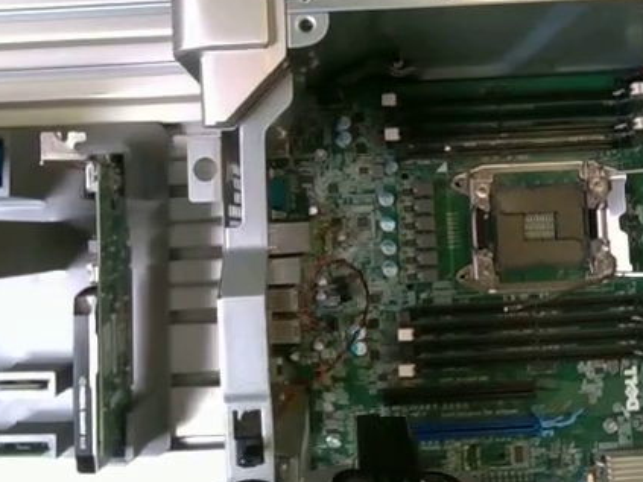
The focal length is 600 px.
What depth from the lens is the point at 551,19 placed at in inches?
10.02

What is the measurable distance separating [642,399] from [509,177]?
0.155 meters

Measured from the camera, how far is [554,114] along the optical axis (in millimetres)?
356

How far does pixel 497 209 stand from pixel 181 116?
0.207 m

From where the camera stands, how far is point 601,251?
13.97 inches

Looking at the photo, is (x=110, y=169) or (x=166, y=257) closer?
(x=110, y=169)

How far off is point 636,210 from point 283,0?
0.262m

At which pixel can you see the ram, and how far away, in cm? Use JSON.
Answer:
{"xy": [531, 347], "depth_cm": 35.8}

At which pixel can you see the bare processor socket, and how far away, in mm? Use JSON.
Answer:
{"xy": [532, 227], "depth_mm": 357}

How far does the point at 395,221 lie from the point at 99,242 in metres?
0.168

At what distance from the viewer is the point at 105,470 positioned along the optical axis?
15.19 inches

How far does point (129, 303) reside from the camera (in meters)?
0.360

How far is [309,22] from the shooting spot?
0.699ft

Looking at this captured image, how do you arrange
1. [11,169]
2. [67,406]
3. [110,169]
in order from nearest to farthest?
[110,169], [11,169], [67,406]

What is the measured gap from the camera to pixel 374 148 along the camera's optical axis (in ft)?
1.180

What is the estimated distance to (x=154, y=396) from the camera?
1.246ft

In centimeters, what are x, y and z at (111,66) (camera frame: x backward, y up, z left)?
(-38.5, 11.4, 13.7)

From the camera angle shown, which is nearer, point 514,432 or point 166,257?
point 514,432

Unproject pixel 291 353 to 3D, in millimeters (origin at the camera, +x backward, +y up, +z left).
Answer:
(-357, -66, 18)

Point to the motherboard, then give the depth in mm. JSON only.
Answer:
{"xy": [532, 288], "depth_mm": 358}
